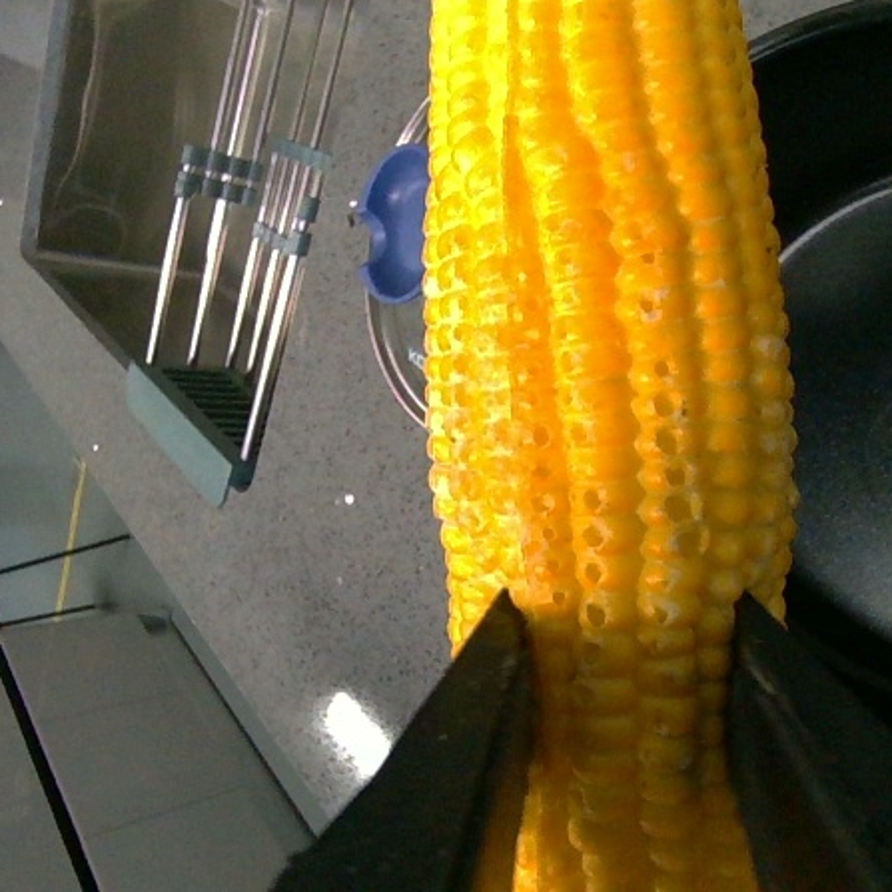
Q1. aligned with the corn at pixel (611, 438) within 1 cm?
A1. nope

